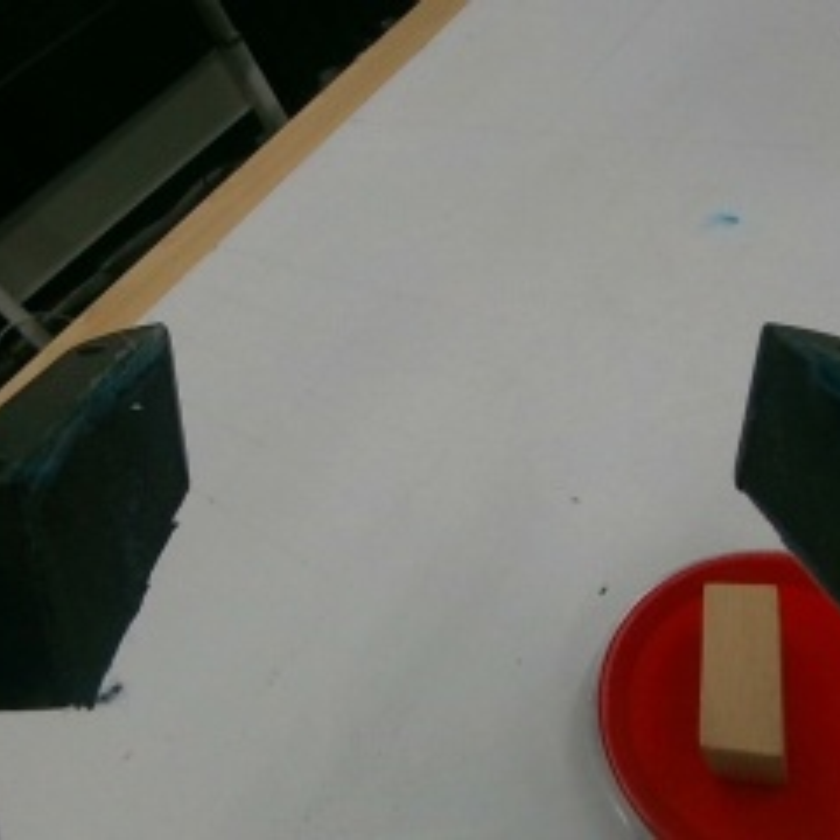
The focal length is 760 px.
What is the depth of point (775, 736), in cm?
14.3
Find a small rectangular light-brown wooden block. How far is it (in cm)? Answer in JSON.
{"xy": [740, 740], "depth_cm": 14.5}
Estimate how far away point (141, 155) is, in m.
1.598
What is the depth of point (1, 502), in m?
0.066
